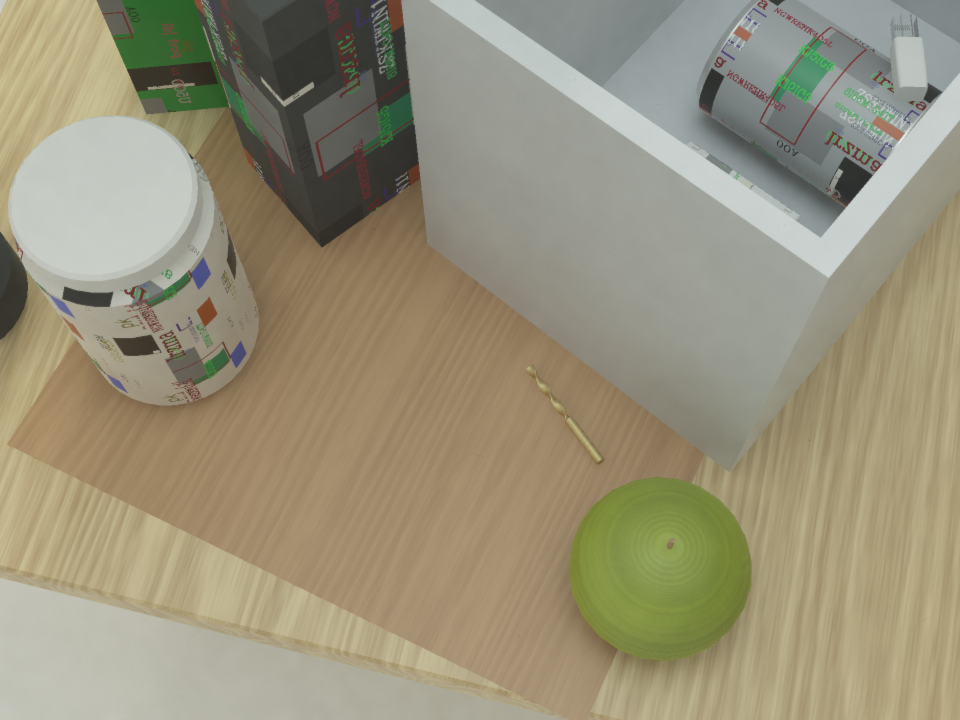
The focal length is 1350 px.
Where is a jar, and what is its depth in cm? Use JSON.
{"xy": [135, 258], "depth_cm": 56.1}
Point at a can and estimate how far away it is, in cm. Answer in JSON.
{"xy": [808, 95], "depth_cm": 67.4}
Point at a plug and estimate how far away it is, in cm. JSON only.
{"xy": [907, 59], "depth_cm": 65.9}
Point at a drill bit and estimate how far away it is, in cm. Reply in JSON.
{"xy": [568, 419], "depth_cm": 67.9}
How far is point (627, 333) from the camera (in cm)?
62.8
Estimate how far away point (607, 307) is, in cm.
62.1
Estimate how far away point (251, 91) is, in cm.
63.2
